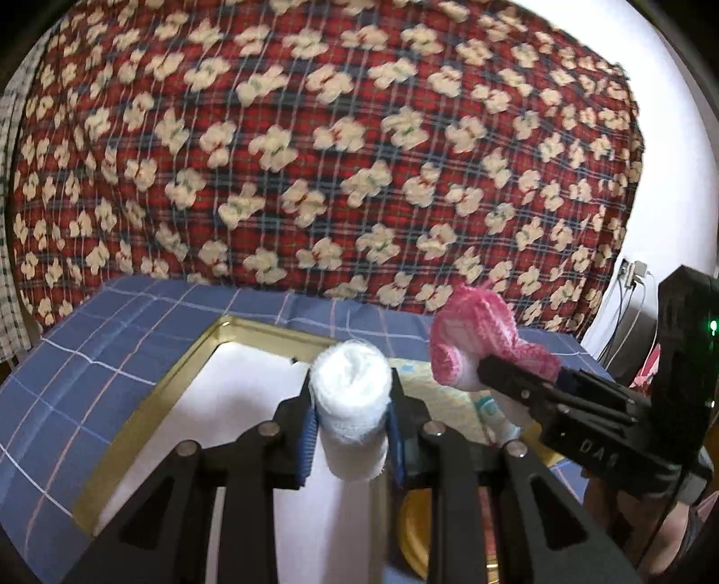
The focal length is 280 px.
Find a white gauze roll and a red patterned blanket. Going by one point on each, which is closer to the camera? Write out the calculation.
White gauze roll: at (352, 395), depth: about 9.0 cm
Red patterned blanket: at (315, 135), depth: about 35.6 cm
Depths: 9.0 < 35.6
Closer: white gauze roll
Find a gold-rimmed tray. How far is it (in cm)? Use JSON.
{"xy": [148, 404], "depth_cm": 17.1}
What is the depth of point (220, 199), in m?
0.386
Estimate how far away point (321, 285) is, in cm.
49.8
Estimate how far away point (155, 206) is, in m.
0.371
